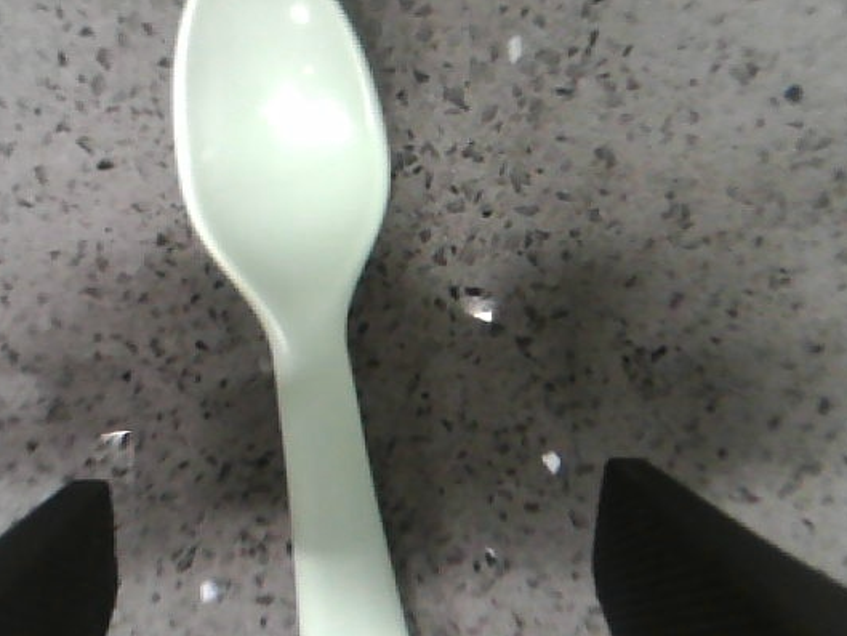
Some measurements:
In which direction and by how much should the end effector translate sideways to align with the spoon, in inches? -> 0.4 inches to the left to line up with the spoon.
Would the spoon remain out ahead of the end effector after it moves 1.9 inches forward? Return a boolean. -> false
